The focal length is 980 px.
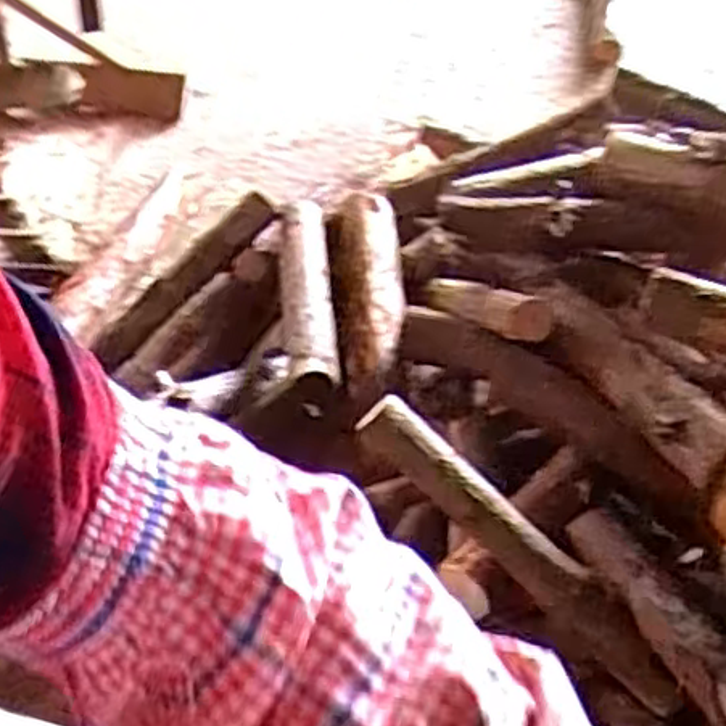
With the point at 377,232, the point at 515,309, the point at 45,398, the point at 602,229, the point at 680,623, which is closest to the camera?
the point at 45,398

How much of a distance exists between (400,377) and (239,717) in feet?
4.794

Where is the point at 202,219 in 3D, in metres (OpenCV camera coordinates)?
(-0.347, -0.308, 2.129)

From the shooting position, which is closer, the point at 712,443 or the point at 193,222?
the point at 712,443

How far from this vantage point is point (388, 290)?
1855 millimetres

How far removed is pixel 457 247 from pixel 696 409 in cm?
56.7

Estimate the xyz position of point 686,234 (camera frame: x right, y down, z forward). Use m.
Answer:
(0.494, -0.196, 1.540)

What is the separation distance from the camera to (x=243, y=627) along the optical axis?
0.904ft

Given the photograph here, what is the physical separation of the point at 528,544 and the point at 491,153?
107.4 centimetres

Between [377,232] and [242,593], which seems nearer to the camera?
[242,593]

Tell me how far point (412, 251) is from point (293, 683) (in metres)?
1.647

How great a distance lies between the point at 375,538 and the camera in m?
0.325

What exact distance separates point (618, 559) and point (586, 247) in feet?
1.953

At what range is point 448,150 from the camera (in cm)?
233.8

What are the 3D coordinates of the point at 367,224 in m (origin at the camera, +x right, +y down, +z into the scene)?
(0.009, -0.273, 1.970)

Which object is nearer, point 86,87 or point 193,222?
point 193,222

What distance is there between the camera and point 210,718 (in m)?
0.283

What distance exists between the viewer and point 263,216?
1999mm

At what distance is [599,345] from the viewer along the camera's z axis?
140.1 cm

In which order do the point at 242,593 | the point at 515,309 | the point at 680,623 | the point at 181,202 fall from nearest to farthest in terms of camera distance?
the point at 242,593 → the point at 680,623 → the point at 515,309 → the point at 181,202

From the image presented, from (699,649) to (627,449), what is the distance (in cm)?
30.9

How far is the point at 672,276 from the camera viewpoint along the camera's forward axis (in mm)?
1202

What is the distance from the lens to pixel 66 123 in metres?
2.517
